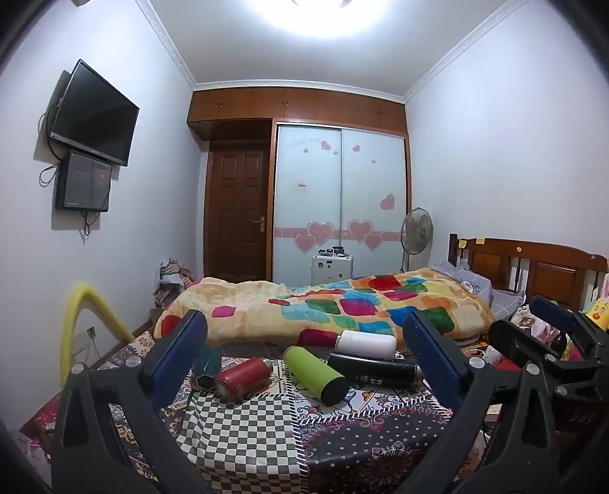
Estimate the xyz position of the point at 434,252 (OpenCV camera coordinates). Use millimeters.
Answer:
(1246, 57, 2003)

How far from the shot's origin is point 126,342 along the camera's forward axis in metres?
1.178

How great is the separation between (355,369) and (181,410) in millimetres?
346

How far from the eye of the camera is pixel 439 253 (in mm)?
1932

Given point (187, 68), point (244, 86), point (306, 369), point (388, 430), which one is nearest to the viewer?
point (388, 430)

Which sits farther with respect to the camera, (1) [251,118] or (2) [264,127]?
(2) [264,127]

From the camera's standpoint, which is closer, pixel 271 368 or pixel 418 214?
pixel 271 368

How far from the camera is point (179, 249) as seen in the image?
7.649 ft

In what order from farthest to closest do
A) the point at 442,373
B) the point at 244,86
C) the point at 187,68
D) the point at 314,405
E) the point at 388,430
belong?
the point at 244,86 > the point at 187,68 > the point at 314,405 > the point at 388,430 > the point at 442,373

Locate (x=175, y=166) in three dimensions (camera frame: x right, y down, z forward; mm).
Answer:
(-1349, -835, 2091)

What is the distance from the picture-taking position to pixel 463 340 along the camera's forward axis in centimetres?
83.2

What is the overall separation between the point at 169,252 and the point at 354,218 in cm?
195.2

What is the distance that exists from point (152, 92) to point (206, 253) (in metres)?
2.113

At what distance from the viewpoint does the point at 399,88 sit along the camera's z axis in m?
2.135

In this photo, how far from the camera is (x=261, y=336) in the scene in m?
0.723

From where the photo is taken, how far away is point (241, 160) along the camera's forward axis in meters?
2.887

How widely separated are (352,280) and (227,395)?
44.40 inches

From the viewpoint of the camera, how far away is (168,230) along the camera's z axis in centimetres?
205.9

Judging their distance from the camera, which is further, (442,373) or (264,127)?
(264,127)

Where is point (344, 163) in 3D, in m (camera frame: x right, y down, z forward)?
(0.432, -0.893, 2.389)

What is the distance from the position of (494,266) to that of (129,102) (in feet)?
8.742

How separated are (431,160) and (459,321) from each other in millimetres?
1728

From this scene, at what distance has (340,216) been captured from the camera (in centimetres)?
242.5
